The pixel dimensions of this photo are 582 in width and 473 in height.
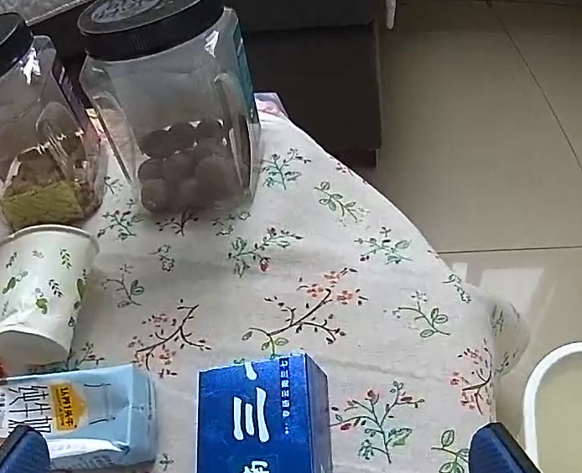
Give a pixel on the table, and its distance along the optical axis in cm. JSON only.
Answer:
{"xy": [345, 278], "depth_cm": 33.1}

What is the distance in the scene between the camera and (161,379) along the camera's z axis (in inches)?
11.81

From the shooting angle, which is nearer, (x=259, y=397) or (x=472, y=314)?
(x=259, y=397)

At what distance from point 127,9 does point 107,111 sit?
0.068 meters

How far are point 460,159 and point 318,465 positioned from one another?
2.053ft

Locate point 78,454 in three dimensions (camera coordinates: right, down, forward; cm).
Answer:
(-11.5, 11.7, 24.6)

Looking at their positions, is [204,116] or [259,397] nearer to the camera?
[259,397]

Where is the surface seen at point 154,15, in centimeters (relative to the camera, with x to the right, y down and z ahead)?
(-7.7, -13.0, 27.6)

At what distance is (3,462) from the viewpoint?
8.6 centimetres

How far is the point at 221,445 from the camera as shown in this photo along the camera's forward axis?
8.98 inches

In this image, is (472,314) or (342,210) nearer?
(472,314)

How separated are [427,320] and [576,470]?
12.8 cm

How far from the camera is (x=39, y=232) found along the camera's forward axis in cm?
32.2

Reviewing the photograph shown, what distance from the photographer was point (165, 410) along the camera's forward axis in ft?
0.940

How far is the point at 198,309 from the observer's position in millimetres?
330

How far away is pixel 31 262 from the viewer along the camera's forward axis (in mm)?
306

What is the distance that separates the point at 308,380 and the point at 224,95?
18.3cm

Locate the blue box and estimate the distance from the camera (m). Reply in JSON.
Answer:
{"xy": [265, 470], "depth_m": 0.218}

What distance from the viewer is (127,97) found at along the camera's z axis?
303 millimetres
